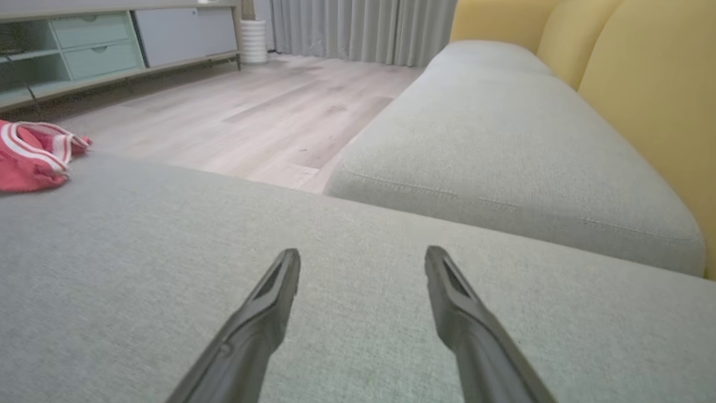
**Question:** Is the low pale-green cabinet at (98, 42) located more distant from the camera compared to the point at (677, 327)?
**Answer:** yes

**Question:** Please estimate how far the low pale-green cabinet at (98, 42) lies from the point at (194, 285). [cm] Number only.
**Answer:** 225

**Question:** Straight-line distance, the point at (286, 5) to the point at (677, 327) (cm)? Number only.
**Answer:** 428

**Question:** Hey, which is nearer the camera, the point at (252, 242) or the point at (258, 7)?
**Answer:** point at (252, 242)

